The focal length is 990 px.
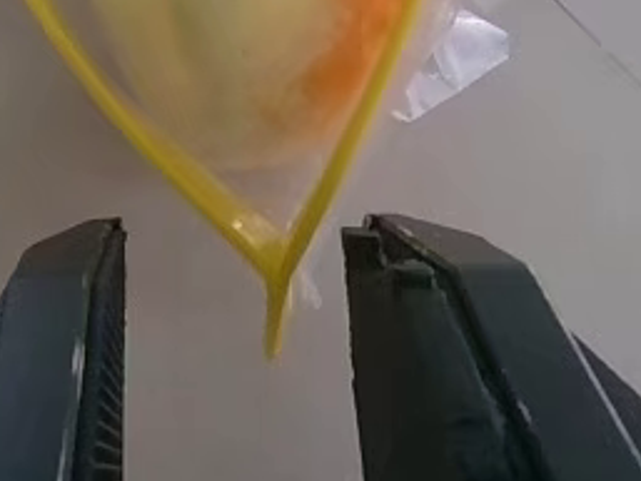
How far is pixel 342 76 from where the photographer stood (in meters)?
0.11

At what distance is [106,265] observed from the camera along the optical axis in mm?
83

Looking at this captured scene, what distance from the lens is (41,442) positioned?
63mm

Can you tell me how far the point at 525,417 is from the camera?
0.222 ft

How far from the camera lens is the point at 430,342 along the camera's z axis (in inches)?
2.94

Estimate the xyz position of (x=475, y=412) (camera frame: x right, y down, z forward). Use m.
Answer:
(0.010, 0.011, 0.070)

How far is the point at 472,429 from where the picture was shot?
69 millimetres

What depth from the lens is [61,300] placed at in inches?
2.93

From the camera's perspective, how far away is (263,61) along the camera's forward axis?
0.11 metres

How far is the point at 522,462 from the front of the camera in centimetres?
6.7
